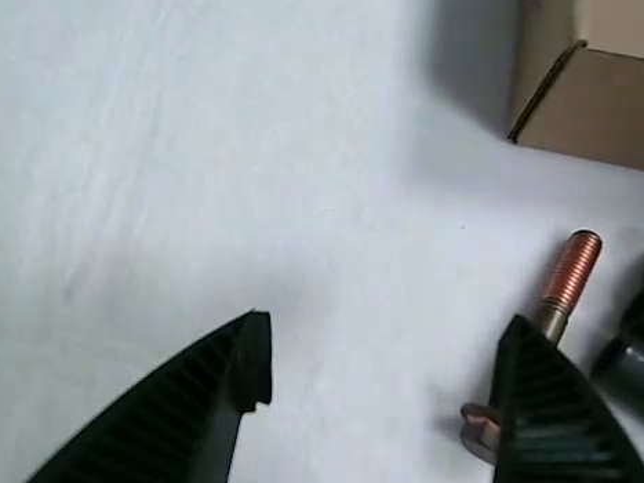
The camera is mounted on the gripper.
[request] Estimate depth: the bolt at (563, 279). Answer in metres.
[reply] 0.191 m
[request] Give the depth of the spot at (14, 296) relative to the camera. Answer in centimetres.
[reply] 18.4 cm
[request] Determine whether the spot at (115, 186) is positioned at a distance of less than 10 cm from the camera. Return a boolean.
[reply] false
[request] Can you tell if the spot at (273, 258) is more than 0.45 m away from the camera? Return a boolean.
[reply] false
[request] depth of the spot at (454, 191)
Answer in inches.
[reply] 8.1 in
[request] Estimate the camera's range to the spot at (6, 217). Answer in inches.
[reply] 7.6 in
